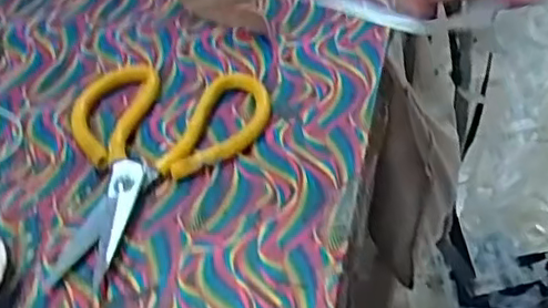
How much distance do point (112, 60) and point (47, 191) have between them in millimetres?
135

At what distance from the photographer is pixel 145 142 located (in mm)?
468

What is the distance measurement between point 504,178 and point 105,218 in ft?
3.505

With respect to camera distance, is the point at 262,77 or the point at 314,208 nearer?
the point at 314,208

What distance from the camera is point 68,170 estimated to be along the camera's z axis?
0.457 metres

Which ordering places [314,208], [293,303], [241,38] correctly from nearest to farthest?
[293,303] < [314,208] < [241,38]

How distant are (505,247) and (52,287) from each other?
0.998 metres

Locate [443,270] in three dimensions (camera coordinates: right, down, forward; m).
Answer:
(0.285, 0.197, 1.187)

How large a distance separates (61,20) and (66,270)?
27.7cm

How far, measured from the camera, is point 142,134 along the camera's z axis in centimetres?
47.4

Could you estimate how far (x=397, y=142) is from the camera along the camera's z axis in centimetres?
59.2

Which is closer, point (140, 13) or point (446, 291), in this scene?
point (140, 13)

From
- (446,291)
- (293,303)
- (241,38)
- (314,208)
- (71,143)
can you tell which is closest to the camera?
(293,303)

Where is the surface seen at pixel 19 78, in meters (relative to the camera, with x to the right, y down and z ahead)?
(-0.192, -0.057, 0.538)

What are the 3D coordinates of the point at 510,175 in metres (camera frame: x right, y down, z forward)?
(0.454, 0.042, 1.338)

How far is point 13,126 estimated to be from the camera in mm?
494

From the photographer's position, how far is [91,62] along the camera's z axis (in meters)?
0.548

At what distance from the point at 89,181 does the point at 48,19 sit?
0.687 ft

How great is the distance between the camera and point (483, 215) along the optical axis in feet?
4.209

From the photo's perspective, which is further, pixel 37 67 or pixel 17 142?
pixel 37 67

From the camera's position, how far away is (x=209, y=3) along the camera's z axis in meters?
0.564

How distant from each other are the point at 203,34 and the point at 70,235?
209 millimetres

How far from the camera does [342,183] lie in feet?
1.376
